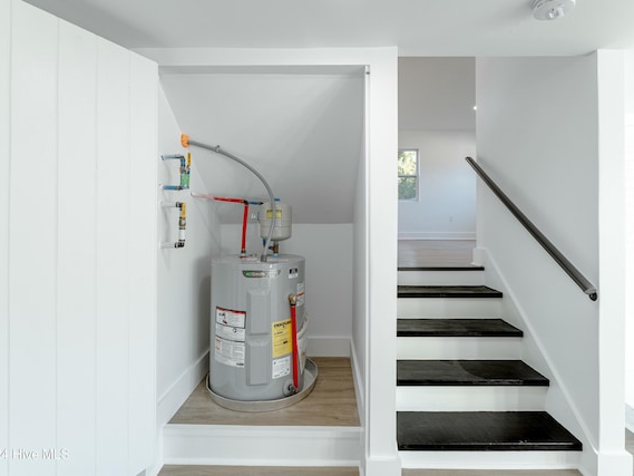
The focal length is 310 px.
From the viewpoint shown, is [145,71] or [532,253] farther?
[532,253]

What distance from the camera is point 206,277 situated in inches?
83.6

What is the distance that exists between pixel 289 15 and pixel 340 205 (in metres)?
1.26

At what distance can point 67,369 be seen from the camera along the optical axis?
105 centimetres

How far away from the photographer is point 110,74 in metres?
1.15

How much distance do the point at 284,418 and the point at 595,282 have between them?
161cm

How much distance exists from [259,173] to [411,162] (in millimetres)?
5888

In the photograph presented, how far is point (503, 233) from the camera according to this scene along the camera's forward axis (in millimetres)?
2124

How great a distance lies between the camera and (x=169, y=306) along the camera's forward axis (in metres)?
1.64

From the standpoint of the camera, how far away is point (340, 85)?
1481mm

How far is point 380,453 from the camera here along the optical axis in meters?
1.33

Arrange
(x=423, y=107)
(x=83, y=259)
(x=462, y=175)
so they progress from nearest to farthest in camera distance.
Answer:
(x=83, y=259)
(x=423, y=107)
(x=462, y=175)

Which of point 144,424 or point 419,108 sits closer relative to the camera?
point 144,424

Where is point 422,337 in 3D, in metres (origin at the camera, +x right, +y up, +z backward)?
(0.63, -0.59, -1.82)

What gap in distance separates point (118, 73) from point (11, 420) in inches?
46.5

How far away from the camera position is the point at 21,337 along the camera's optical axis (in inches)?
36.9

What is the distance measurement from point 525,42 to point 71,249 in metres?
1.92

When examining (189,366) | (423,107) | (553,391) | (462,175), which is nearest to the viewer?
(553,391)

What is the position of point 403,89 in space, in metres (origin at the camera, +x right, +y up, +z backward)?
(1.43, 2.43, -5.03)

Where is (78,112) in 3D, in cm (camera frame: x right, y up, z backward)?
(-80, 42, -106)

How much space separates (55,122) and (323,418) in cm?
166

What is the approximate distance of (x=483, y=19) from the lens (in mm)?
1146
